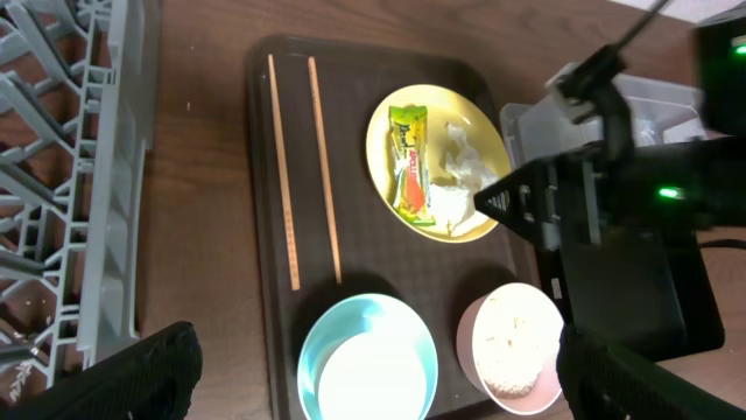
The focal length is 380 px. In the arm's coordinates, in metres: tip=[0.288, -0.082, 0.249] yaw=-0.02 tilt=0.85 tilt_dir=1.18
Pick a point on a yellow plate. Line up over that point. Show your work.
Yellow plate: at (451, 109)
Where the gripper would land: (254, 338)
Error right in the picture ≈ 0.198 m
Error up in the picture ≈ 0.264 m
Picture right, in the arm's axes = (cos(yaw), sin(yaw)) = (cos(-0.02), sin(-0.02)) = (1.000, -0.020)
Picture up, in the arm's axes = (-sin(yaw), cos(yaw)) = (0.020, 1.000)
Move = error right · picture right + error up · picture up = 0.198 · (1.000, -0.020) + 0.264 · (0.020, 1.000) = (0.203, 0.260) m
Target = tip + move = (0.288, -0.082) + (0.203, 0.260) = (0.491, 0.178) m
Distance to move = √(0.203² + 0.260²) = 0.330 m
Lined up before moving (within 0.02 m)? 0.330 ≥ 0.02, so no
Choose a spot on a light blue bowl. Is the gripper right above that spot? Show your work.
Light blue bowl: at (368, 313)
Where the gripper would land: (254, 338)
Error right in the picture ≈ 0.086 m
Error up in the picture ≈ 0.022 m
Picture right, in the arm's axes = (cos(yaw), sin(yaw)) = (cos(-0.02), sin(-0.02)) = (1.000, -0.020)
Picture up, in the arm's axes = (-sin(yaw), cos(yaw)) = (0.020, 1.000)
Move = error right · picture right + error up · picture up = 0.086 · (1.000, -0.020) + 0.022 · (0.020, 1.000) = (0.086, 0.020) m
Target = tip + move = (0.288, -0.082) + (0.086, 0.020) = (0.374, -0.062) m
Distance to move = √(0.086² + 0.020²) = 0.088 m
Lined up (within 0.02 m)? 0.088 ≥ 0.02, so no
